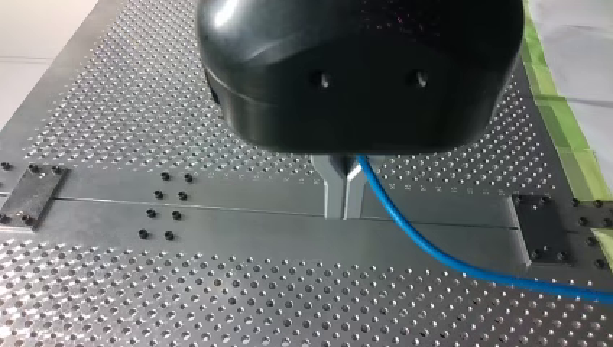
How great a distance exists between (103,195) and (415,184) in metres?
0.399

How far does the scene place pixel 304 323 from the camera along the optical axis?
1.495 feet

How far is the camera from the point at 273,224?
530mm

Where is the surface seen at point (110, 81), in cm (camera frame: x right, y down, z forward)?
(-31.9, -16.8, 70.1)

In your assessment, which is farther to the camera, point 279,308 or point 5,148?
point 5,148

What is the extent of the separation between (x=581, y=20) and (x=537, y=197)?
1.728 ft

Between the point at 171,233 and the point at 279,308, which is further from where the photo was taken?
the point at 171,233

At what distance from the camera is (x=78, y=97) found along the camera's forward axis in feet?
2.214

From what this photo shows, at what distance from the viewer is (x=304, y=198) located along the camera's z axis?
558mm

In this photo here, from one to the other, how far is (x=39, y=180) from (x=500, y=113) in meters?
0.654

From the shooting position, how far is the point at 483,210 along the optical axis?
1.814ft

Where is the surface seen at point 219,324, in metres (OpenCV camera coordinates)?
(-0.094, 0.140, 0.449)

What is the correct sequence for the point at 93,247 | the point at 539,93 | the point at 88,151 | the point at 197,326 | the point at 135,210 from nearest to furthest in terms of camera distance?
the point at 197,326, the point at 93,247, the point at 135,210, the point at 88,151, the point at 539,93

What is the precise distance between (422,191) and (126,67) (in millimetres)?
517

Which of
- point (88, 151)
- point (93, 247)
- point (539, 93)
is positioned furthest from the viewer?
point (539, 93)

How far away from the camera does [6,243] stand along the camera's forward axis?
506mm

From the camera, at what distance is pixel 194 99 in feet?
2.230

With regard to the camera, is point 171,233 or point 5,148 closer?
point 171,233

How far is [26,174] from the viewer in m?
0.567

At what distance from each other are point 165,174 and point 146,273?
5.72 inches

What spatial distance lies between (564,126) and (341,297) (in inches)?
17.45

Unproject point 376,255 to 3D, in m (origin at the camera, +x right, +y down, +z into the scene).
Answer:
(0.075, 0.078, 0.506)

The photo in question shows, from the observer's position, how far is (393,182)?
1.896ft
